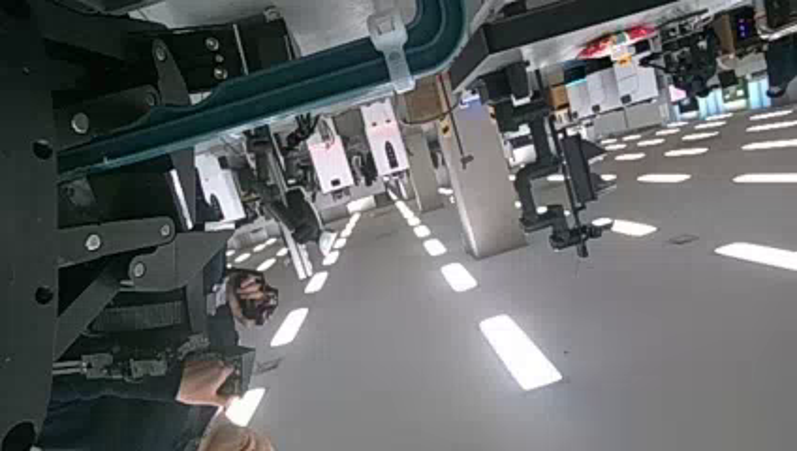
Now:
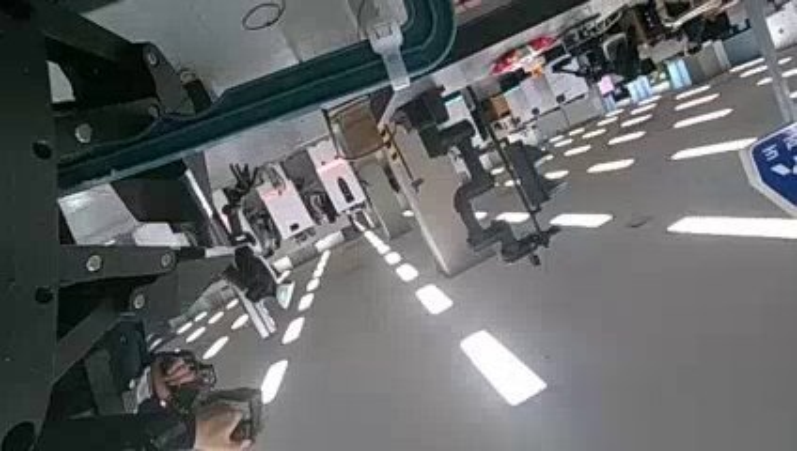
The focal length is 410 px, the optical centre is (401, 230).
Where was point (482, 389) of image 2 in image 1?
[495, 370]
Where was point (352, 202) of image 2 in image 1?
[395, 167]
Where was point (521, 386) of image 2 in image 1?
[536, 374]
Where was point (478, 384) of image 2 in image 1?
[492, 364]
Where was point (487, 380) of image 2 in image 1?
[502, 362]
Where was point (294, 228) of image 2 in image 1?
[334, 183]
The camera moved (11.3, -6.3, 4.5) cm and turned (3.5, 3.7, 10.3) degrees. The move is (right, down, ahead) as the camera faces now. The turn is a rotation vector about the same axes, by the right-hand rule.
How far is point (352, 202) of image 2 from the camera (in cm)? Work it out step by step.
Same point in image 1: (395, 167)
Lens distortion: small
Corrected for the turn = (395, 167) rotated by (-3.5, -3.7, -10.3) degrees = (360, 197)
Shift in x = 360 - 352 = 8 px, too small to triangulate
Estimated depth ≈ 630.5 cm
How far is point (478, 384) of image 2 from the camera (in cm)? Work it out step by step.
Same point in image 1: (492, 364)
Lens distortion: small
Corrected for the turn = (492, 364) rotated by (-3.5, -3.7, -10.3) degrees = (491, 374)
Shift in x = 491 - 478 = 13 px
Pixels from centre = 491 - 401 = 90 px
Depth = (focal length × move right - pixels from centre × move ahead) / shift = (410 × 11.3 - 90 × 4.5) / 13 = (4633 - 405) / 13 = 4228 / 13 = 325.2 cm
